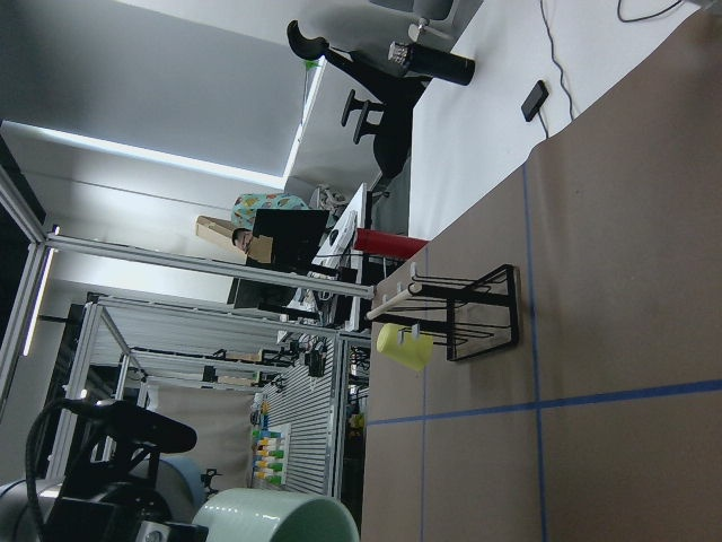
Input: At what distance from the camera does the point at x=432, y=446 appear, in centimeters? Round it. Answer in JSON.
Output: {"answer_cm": 104}
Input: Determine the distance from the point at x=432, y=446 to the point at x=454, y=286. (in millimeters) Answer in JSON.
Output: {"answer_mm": 325}
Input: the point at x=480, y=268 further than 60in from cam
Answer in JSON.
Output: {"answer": false}
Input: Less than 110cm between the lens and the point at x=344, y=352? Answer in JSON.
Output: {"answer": false}
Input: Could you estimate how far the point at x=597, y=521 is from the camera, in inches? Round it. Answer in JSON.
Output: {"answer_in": 24}
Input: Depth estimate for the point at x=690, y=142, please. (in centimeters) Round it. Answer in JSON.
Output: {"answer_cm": 55}
